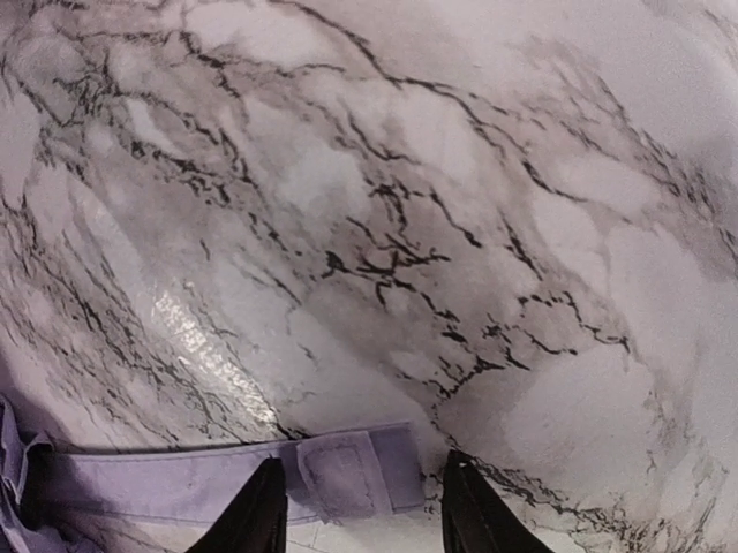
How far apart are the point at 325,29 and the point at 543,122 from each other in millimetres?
52

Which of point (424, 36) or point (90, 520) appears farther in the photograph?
point (90, 520)

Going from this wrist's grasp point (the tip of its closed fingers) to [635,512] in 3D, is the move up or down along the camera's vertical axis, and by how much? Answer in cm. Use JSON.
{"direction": "down", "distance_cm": 3.2}

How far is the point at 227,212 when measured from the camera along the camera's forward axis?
0.08 metres

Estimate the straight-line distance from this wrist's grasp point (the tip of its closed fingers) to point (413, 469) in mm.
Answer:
13

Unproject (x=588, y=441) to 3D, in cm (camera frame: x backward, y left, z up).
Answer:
(-9.3, -6.5, -4.7)

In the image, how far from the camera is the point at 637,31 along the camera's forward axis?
7.0 centimetres

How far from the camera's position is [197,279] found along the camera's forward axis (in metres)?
0.09

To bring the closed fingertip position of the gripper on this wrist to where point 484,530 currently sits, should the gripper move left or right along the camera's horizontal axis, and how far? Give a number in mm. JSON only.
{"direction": "right", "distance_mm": 22}

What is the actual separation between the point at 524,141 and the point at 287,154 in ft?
0.17

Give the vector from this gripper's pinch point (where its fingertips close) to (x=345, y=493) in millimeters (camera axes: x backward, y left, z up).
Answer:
(-4, 5, -8)

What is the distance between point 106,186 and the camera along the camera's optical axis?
0.08 metres

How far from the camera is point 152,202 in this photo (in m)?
0.08

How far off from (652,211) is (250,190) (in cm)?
9.6

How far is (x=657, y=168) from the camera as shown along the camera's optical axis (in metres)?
0.08

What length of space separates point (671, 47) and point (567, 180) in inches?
2.11

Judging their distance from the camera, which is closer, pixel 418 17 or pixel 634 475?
pixel 418 17

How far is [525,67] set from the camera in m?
0.07

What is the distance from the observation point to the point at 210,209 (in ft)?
0.27

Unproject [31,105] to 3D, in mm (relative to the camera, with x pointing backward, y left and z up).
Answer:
(-78, 93, 48)

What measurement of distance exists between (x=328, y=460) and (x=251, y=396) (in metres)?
0.03

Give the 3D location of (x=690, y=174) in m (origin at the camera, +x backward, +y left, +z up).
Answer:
(-0.077, -0.087, 0.026)

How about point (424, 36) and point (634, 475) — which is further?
point (634, 475)

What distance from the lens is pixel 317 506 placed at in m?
0.10

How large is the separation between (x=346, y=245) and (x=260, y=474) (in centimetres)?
5.5
